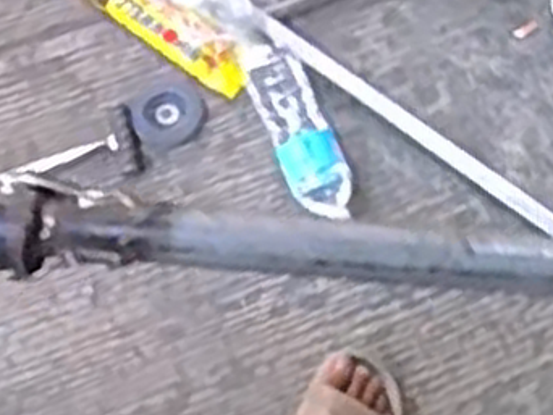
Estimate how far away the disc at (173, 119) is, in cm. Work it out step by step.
Opposite edges: (131, 117), (208, 117)
Real span: about 10.3 cm
Apparent span = 208 - 131 = 77 px
Focal length: about 1170 px
Depth = focal length * real span / apparent span = 1170 * 10.3 / 77 = 156.5 cm
